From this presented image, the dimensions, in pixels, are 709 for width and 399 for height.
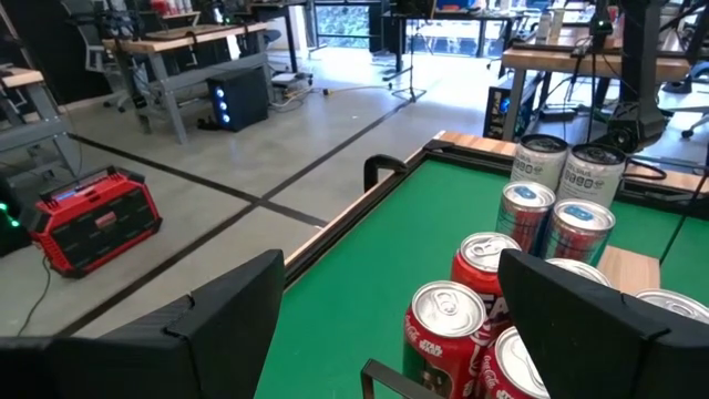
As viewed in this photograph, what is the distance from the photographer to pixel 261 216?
231.8cm

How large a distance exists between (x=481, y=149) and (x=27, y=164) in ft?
10.568

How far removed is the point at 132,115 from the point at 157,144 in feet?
3.994

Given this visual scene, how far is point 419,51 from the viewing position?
5089 millimetres

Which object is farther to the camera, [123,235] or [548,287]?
[123,235]

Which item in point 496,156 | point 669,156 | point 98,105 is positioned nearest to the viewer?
point 496,156

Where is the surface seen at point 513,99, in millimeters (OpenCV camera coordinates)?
(828, -553, 1906)

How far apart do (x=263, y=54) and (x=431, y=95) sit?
200.6 centimetres

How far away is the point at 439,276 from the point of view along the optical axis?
1.775 feet

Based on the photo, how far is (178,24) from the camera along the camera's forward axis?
11.524ft

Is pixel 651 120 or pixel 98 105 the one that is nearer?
pixel 651 120

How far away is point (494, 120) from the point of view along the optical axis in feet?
8.702

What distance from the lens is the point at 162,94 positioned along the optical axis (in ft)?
10.911

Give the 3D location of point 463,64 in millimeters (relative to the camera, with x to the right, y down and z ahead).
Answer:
(1423, -1863, 4825)

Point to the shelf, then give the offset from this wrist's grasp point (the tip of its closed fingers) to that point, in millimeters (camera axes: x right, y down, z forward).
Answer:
(626, 266), offset (345, 65, 361)

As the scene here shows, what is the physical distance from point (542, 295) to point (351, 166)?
2.750 metres

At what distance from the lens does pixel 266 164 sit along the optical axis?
2973mm

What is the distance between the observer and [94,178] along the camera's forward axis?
1957 mm
